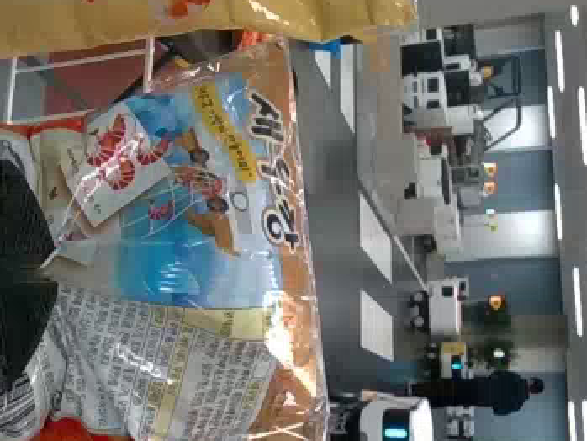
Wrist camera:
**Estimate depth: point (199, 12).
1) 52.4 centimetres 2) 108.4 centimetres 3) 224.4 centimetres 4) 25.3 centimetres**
4)

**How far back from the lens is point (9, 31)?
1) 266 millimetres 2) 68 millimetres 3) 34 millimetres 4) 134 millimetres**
1)

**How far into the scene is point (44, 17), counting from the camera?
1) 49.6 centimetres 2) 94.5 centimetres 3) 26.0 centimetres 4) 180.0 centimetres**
3)

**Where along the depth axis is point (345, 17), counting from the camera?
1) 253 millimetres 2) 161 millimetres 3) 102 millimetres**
1)

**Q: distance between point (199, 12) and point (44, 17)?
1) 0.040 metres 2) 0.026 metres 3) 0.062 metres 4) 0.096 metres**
3)

